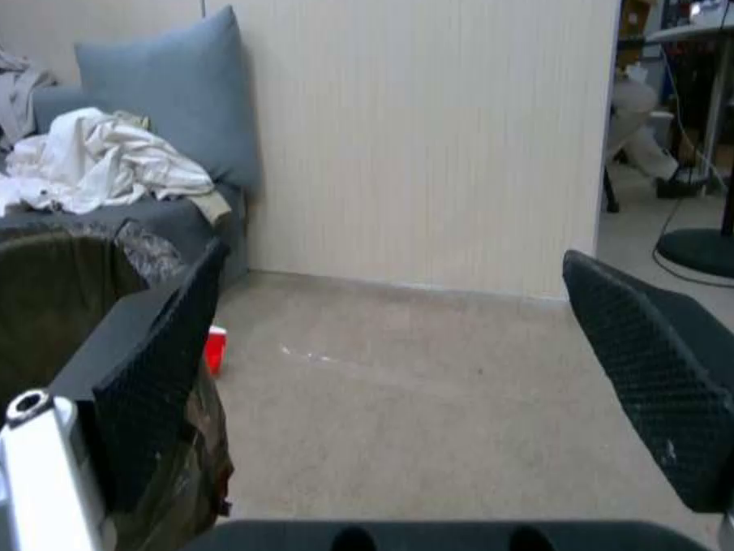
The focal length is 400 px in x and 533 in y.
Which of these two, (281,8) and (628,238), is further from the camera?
(628,238)

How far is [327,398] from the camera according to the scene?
3.022 ft

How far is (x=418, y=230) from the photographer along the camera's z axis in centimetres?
135.8

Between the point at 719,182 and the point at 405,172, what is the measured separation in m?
2.35

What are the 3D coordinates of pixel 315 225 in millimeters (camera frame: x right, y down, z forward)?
(-190, -137, 1467)

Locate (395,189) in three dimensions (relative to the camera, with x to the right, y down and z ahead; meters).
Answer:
(0.096, -0.219, 1.347)

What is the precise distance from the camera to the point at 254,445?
2.626ft

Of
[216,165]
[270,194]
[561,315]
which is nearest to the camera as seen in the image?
[561,315]

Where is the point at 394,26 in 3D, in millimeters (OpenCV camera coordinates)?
(85, -582, 1222)

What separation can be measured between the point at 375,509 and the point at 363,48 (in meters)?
1.03

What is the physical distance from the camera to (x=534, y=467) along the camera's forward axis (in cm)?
72.8

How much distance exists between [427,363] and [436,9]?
78.9 centimetres

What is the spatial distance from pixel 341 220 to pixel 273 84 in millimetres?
426

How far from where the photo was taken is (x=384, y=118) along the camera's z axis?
1.30m

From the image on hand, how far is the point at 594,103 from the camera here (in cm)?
112.3

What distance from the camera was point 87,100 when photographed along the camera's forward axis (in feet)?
4.66

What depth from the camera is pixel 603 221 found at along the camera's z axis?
6.610ft

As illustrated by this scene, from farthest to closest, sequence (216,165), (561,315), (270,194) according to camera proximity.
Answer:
(270,194) > (216,165) > (561,315)

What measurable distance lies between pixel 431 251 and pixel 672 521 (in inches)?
33.94

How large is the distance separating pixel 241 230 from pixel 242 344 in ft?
1.49

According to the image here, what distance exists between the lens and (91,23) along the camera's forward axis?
1.55 metres

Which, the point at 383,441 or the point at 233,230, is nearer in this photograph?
the point at 383,441

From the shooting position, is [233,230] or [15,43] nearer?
[233,230]
